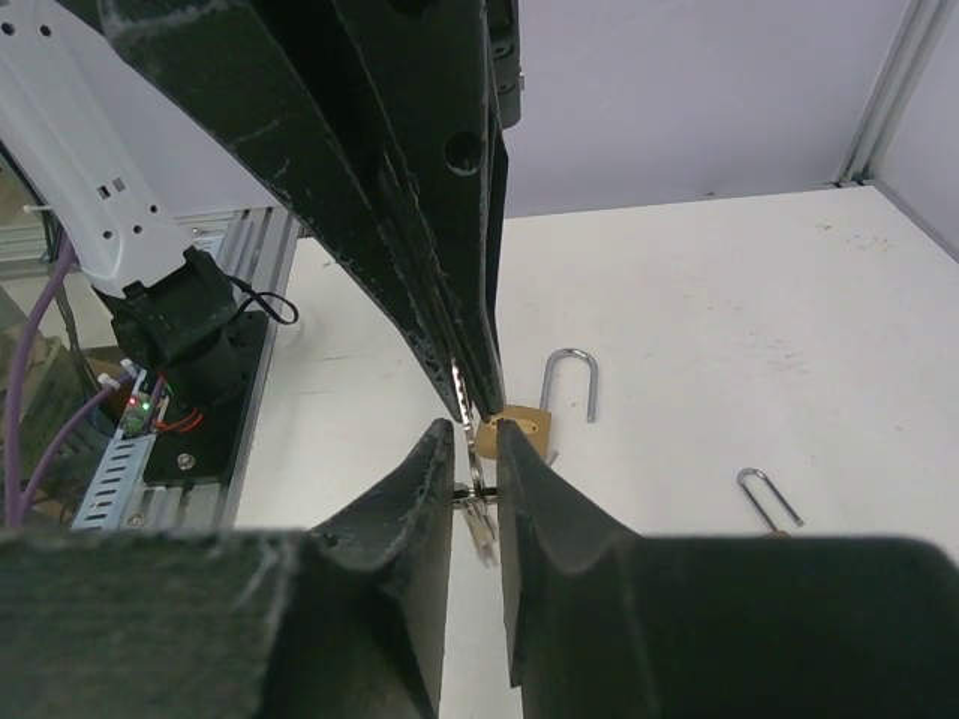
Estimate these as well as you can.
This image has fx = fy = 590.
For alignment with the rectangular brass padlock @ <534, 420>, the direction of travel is right.
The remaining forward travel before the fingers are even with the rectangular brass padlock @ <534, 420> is 18 cm.
